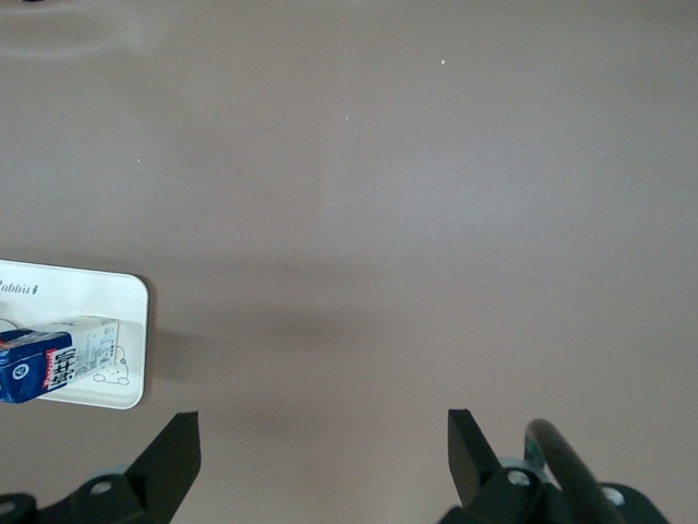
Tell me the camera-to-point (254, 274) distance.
Roughly 65.1 cm from the viewpoint.
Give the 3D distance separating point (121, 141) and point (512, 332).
Roughly 66.3 cm.
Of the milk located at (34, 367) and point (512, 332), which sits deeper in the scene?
Point (512, 332), by depth.
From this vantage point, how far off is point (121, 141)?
Roughly 64.7 cm from the viewpoint.
